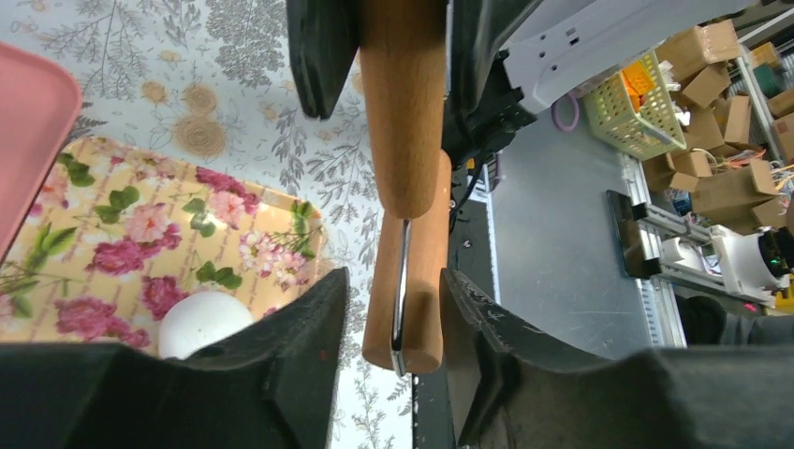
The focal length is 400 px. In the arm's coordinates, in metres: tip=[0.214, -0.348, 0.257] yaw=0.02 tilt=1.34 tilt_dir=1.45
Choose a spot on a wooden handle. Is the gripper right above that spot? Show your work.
Wooden handle: pixel (404, 49)
Spot straight below the gripper: (378, 287)
Gap right in the image ≈ -0.036 m (measured in the arm's xy plane; from this camera angle, the point appears right of the landing spot)
Gap up in the image ≈ 0.031 m
Image right, in the arm's axes = (cos(yaw), sin(yaw)) = (cos(0.02), sin(0.02)) = (1.000, 0.020)
Image up, in the arm's axes = (-sin(yaw), cos(yaw)) = (-0.020, 1.000)
Move = gap right × image right + gap up × image up = -0.036 × (1.000, 0.020) + 0.031 × (-0.020, 1.000) = (-0.037, 0.030) m
Target = tip + move = (0.214, -0.348) + (-0.037, 0.030) = (0.177, -0.318) m
Length of the move = √((-0.037)² + 0.030²) = 0.048 m
Lined up (within 0.02 m)? 0.048 ≥ 0.02, so no
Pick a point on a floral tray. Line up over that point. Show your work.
Floral tray: pixel (147, 229)
Spot straight below the gripper: (378, 287)
Gap right in the image ≈ -0.097 m
Gap up in the image ≈ 0.090 m
Image right, in the arm's axes = (cos(yaw), sin(yaw)) = (cos(0.02), sin(0.02)) = (1.000, 0.020)
Image up, in the arm's axes = (-sin(yaw), cos(yaw)) = (-0.020, 1.000)
Move = gap right × image right + gap up × image up = -0.097 × (1.000, 0.020) + 0.090 × (-0.020, 1.000) = (-0.099, 0.088) m
Target = tip + move = (0.214, -0.348) + (-0.099, 0.088) = (0.115, -0.260) m
Length of the move = √((-0.099)² + 0.088²) = 0.132 m
Lined up already (within 0.02 m)? 0.132 ≥ 0.02, so no
